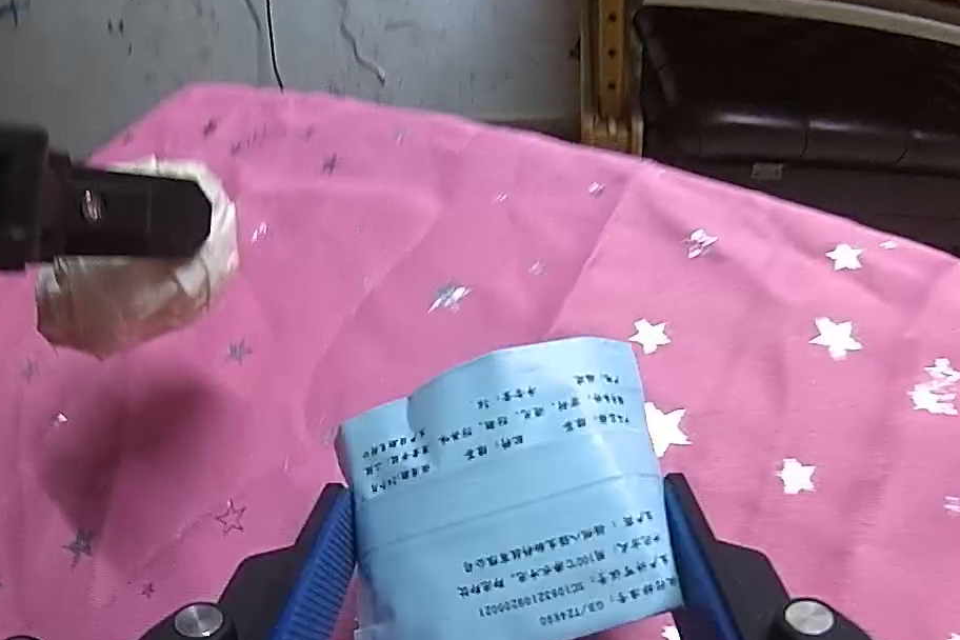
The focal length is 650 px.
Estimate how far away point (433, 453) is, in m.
0.103
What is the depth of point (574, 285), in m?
0.194
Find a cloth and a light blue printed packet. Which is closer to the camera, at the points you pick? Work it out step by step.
Cloth: at (919, 514), depth ~ 13.4 cm
Light blue printed packet: at (518, 451), depth ~ 10.1 cm
Compare the depths: 10.1 < 13.4
Answer: light blue printed packet
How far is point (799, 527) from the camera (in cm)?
13.7
